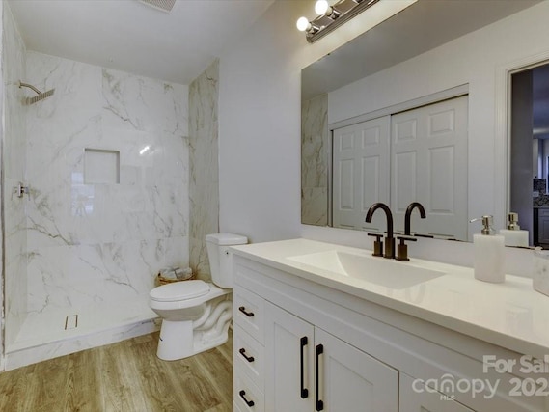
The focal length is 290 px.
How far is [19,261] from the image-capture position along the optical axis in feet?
7.68

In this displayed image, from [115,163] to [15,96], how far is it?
0.99 m

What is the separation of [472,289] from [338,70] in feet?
4.00

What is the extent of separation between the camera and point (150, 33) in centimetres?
226

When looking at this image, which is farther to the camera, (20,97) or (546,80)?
(20,97)

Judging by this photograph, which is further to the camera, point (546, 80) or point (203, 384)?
point (203, 384)

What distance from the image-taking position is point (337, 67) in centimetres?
152

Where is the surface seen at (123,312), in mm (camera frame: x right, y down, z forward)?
(-1399, 981, 2637)

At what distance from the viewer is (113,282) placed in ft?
9.67

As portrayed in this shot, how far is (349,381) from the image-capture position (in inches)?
32.2

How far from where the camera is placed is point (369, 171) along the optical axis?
4.49ft

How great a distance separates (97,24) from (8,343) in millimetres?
2377

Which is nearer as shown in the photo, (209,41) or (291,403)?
(291,403)

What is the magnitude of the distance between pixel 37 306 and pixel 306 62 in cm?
308

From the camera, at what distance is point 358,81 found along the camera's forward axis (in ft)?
4.67

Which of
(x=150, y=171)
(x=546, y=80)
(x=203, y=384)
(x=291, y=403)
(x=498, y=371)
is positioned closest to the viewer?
(x=498, y=371)

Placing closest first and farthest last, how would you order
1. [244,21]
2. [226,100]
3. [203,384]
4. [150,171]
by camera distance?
[203,384], [244,21], [226,100], [150,171]

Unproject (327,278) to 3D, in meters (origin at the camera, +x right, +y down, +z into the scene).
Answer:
(0.16, 0.22, 0.87)

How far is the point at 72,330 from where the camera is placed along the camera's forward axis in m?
2.25

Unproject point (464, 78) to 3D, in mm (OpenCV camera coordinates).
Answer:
(683, -458, 1027)

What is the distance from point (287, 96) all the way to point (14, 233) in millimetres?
2254

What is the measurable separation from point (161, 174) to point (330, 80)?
2331mm

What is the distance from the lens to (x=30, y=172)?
102 inches
